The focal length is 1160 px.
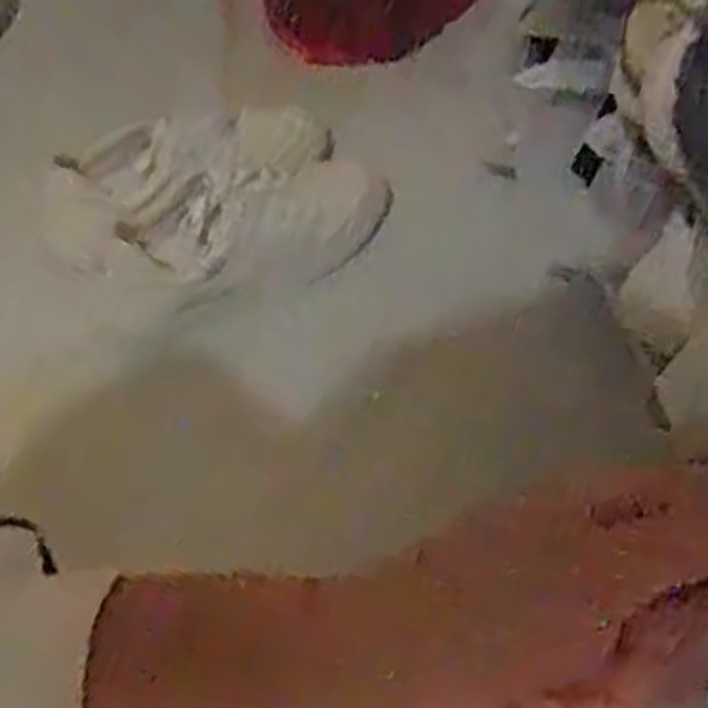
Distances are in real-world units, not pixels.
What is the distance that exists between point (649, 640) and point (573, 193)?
0.417 metres

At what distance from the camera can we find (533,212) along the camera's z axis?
960 mm

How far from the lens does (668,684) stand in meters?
0.593

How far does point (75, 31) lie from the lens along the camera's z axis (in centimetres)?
125.4

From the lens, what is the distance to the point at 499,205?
3.233 feet

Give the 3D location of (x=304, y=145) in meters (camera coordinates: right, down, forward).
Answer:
(-0.045, -0.188, 1.069)

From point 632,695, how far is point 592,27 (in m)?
0.422

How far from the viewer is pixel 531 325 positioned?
1063 millimetres

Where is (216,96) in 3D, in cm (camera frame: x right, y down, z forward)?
(-14.0, -26.1, 120.0)

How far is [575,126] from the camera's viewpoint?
2.835ft

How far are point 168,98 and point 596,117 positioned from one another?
1.717 feet

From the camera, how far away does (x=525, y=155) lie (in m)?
0.923

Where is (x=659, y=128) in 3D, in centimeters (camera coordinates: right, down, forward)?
(20.5, -15.0, 79.1)

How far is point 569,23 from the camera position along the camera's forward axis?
78.4cm

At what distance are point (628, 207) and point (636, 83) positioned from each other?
0.117 metres

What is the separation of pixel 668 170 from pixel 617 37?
111mm

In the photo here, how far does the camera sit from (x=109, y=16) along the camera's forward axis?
4.089ft

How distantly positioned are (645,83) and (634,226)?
13.3 centimetres
